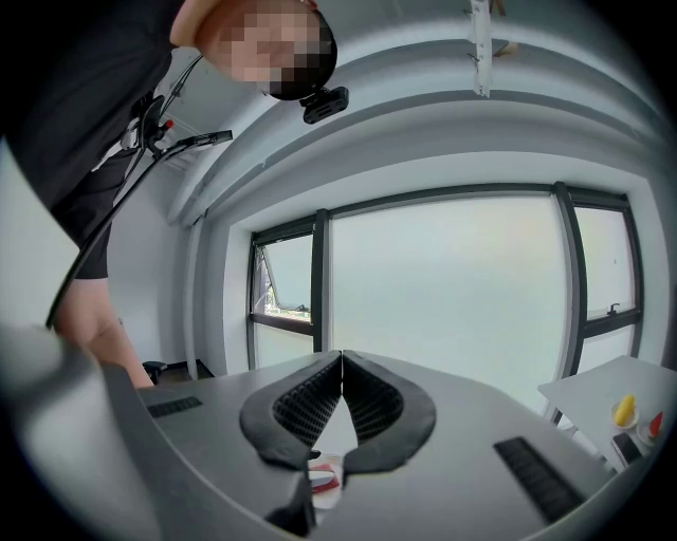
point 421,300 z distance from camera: 86.7 centimeters
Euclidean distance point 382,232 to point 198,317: 224.2 centimeters
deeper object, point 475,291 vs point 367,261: Point 367,261
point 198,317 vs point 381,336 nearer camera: Point 381,336
